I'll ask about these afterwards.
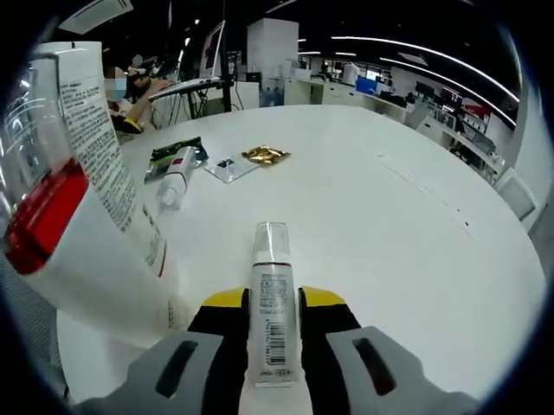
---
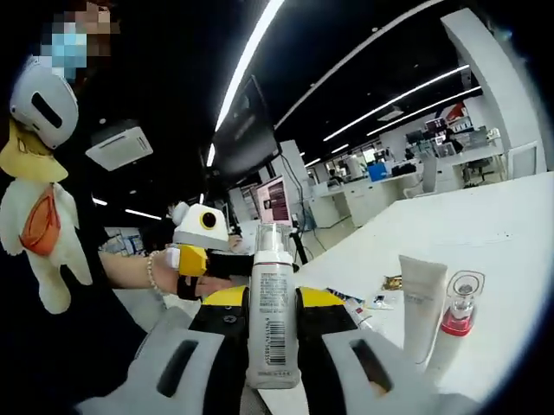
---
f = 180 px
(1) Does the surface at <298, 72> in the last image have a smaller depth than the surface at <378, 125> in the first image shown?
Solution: no
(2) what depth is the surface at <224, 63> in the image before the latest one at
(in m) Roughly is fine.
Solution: 0.56 m
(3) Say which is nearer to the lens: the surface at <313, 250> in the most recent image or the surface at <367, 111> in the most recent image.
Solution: the surface at <313, 250> in the most recent image
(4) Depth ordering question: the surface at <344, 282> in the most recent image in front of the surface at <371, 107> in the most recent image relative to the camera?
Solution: yes
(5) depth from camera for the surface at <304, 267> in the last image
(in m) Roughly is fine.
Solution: 0.68 m
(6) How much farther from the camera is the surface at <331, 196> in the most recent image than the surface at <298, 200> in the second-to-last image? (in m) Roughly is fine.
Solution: 3.70 m
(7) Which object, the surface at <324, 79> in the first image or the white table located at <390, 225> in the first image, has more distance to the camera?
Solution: the surface at <324, 79> in the first image
